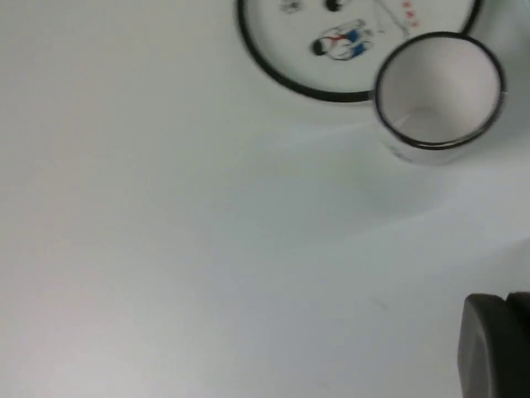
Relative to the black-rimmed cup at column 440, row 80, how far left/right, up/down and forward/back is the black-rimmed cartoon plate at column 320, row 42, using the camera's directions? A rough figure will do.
left: 78 mm / up: 49 mm / forward: 70 mm

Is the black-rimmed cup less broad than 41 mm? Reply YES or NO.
NO

